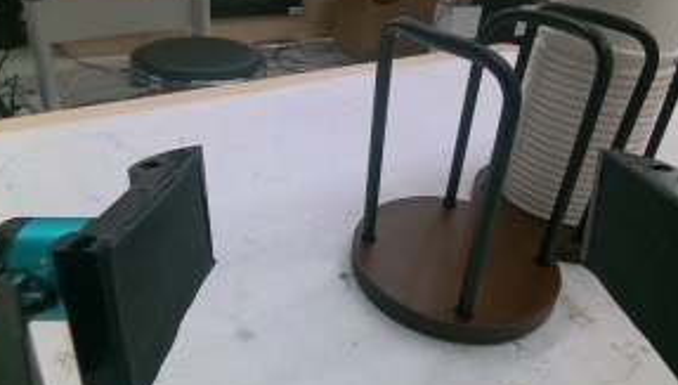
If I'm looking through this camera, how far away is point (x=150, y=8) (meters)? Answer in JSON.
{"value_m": 1.925}
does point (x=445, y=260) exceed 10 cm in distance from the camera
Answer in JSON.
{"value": true}
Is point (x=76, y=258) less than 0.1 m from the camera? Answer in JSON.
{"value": true}
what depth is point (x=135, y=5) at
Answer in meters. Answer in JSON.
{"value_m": 1.891}
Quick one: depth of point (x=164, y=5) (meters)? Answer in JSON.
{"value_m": 1.949}
